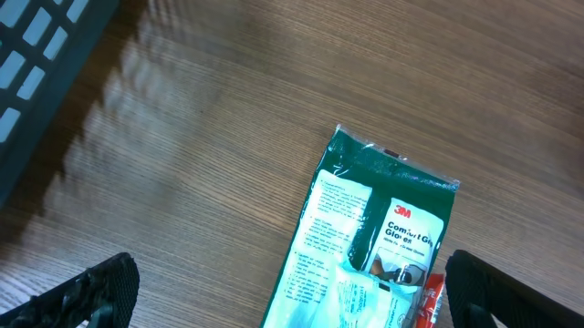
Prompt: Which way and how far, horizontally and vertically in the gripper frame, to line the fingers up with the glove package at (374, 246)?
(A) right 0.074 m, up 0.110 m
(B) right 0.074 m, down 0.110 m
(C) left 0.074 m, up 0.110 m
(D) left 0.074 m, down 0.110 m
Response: (B)

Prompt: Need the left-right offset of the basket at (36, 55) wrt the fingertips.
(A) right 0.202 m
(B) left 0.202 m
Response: (B)

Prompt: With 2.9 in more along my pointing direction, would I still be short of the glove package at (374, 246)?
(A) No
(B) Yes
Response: (B)

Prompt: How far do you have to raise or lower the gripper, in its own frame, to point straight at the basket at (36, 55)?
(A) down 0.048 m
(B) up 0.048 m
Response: (B)

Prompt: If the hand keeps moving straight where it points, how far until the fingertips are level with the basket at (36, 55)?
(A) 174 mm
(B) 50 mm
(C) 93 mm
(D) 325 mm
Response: (A)

